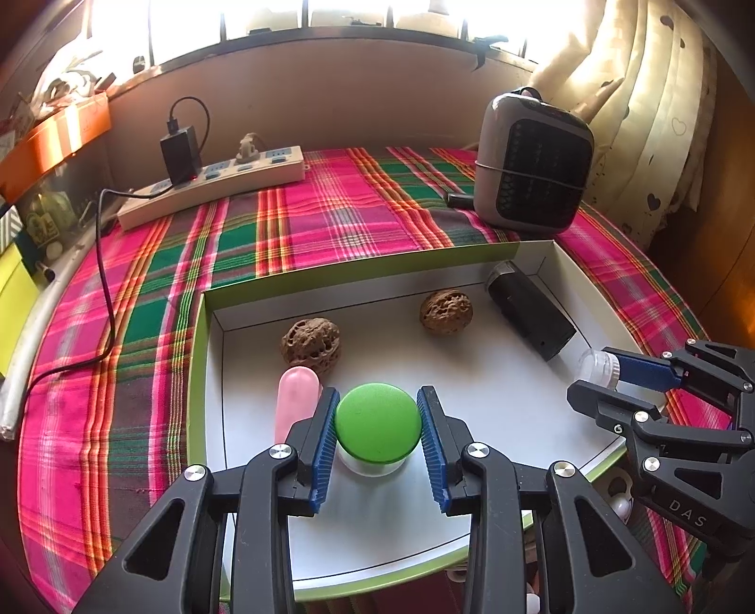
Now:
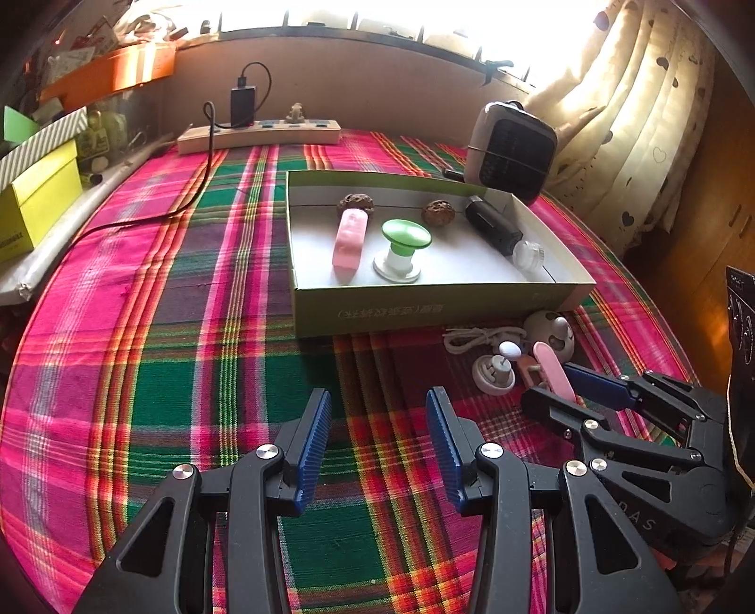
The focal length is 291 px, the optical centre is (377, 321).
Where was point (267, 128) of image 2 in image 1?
[213, 179]
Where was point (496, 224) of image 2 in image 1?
[533, 313]
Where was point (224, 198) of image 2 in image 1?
[152, 321]
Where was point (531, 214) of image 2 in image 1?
[578, 271]
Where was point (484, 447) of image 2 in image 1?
on the gripper
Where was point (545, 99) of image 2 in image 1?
[552, 77]
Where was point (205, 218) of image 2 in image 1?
[131, 365]
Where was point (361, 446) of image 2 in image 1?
out of view
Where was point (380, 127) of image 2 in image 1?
[361, 139]
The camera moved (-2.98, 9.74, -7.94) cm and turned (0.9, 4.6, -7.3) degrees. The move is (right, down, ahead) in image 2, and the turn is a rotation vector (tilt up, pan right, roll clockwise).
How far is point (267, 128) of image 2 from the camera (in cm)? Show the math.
Same point in image 1: (213, 179)
Lens distortion: too large to triangulate
Depth by eye: about 33.4 cm
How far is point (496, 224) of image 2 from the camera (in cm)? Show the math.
Same point in image 1: (533, 313)
Lens distortion: too large to triangulate
Depth by eye: about 24.0 cm
